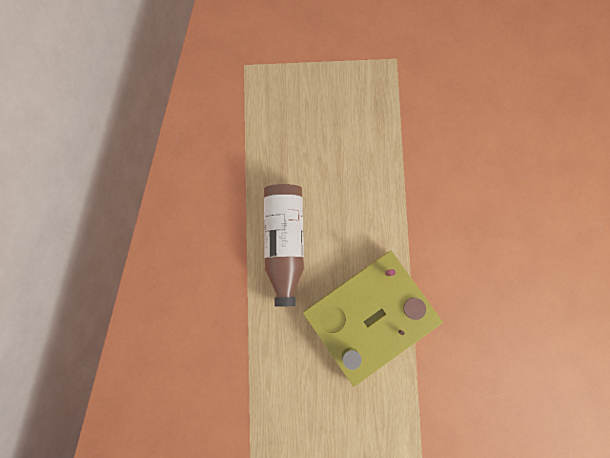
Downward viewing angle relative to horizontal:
83°
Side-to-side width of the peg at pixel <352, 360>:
1.0 inches
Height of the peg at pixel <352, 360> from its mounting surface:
1.1 inches
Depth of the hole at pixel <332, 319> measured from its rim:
0.2 inches
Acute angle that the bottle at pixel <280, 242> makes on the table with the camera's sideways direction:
89°
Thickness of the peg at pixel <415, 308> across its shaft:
1.2 inches
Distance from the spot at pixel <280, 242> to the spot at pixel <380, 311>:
6.9 inches
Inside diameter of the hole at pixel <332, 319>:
1.5 inches
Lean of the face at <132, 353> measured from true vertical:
90°
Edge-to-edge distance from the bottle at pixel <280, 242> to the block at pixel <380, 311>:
0.5 inches
